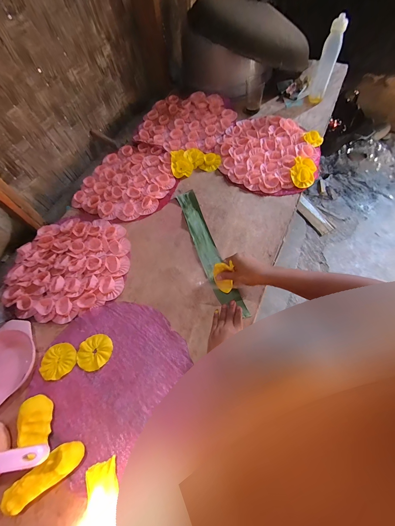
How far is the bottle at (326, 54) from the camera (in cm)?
76.0
